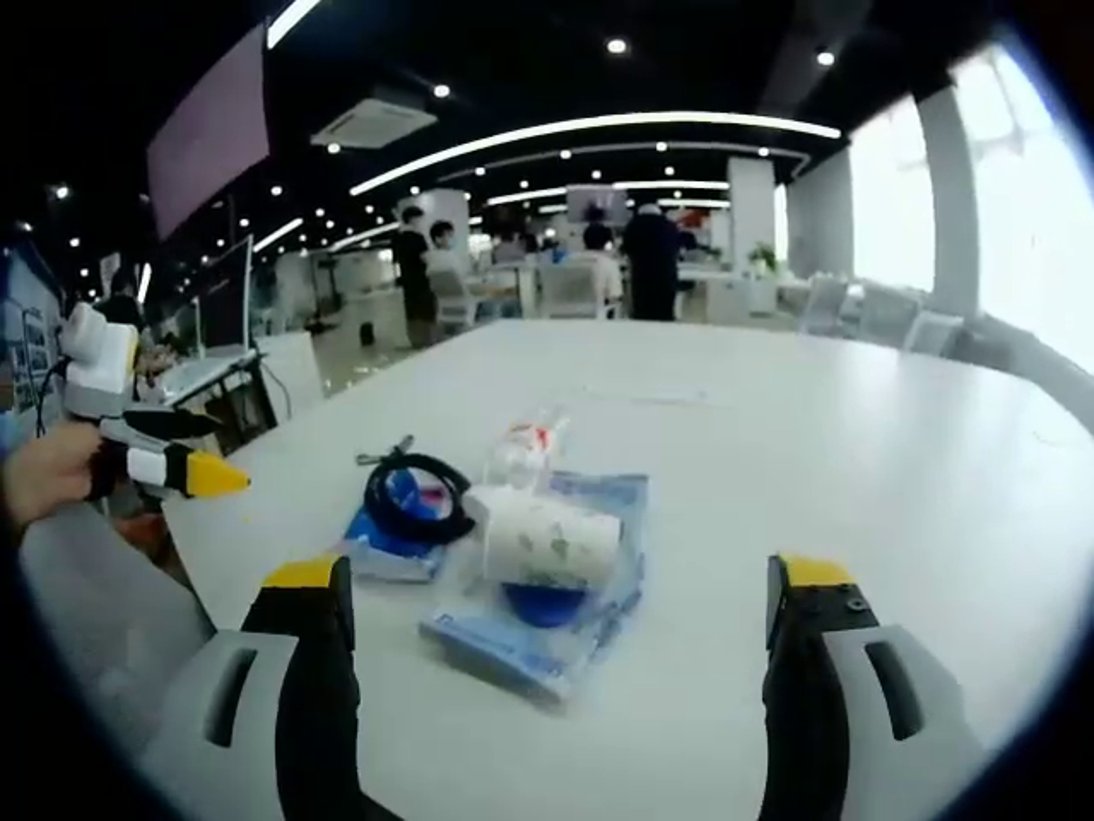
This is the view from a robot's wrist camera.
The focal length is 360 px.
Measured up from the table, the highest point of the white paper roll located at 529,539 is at 8 cm.
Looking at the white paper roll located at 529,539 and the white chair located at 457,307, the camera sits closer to the white paper roll.
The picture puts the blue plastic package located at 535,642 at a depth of 20 cm.
